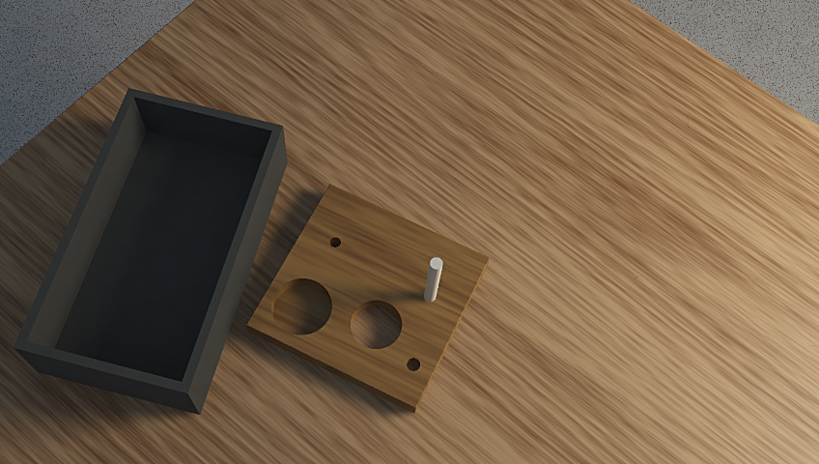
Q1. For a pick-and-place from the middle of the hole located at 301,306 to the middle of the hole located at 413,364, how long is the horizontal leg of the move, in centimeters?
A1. 9.3

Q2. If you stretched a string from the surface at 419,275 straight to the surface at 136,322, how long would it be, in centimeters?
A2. 21.3

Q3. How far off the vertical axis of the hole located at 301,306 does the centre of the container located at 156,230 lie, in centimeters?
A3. 11.1

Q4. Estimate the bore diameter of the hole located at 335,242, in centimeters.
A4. 0.8

